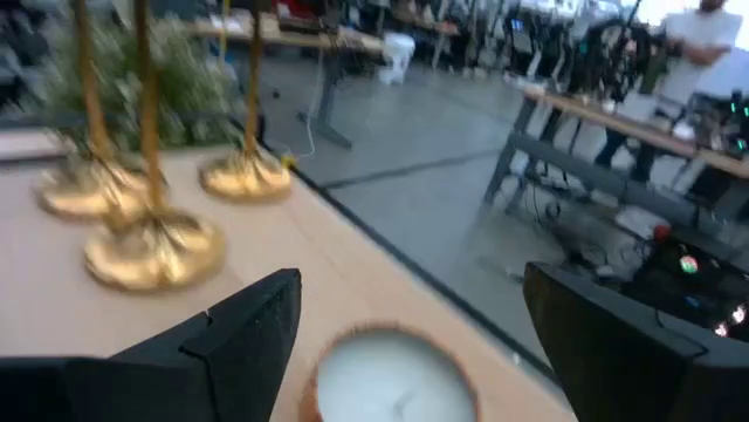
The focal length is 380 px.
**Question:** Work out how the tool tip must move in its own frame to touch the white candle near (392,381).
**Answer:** 0.5 centimeters to the left, then 4.5 centimeters down, then 0.5 centimeters forward

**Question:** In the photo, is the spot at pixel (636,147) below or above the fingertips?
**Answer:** Above

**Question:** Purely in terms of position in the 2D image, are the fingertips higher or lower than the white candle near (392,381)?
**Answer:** Higher

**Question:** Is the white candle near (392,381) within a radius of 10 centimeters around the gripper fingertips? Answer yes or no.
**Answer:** Yes

